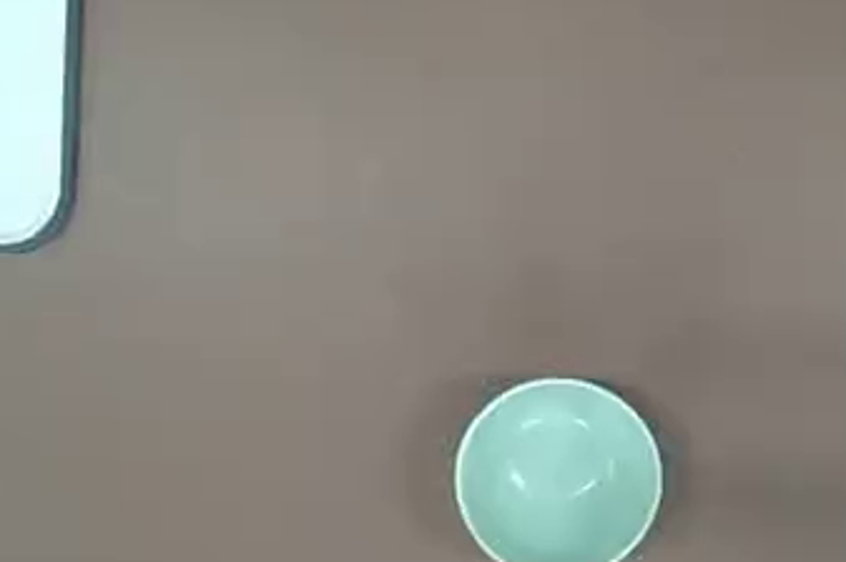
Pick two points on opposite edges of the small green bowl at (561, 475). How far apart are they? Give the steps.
Real size ≈ 12.9 cm
Edge pixels: (453, 480), (663, 480)
Size in the image = 663 − 453 = 210 px
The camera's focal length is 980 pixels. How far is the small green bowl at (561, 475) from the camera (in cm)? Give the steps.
Distance from the camera = focal length × real size / size in the image = 980 × 12.9 / 210 = 60.2 cm
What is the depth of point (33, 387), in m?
0.627
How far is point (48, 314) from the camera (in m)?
0.623
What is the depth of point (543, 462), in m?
0.616
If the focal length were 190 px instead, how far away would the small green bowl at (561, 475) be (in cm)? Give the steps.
Distance from the camera = focal length × real size / size in the image = 190 × 12.9 / 210 = 11.7 cm
